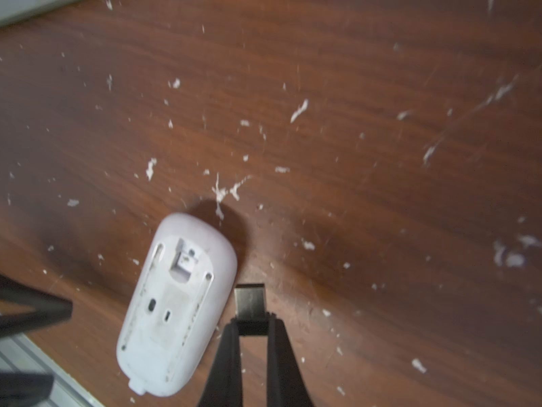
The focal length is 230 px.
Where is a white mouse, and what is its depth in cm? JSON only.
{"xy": [185, 284], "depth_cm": 12.6}
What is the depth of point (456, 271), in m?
0.109
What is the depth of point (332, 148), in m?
0.123
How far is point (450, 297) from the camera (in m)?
0.111
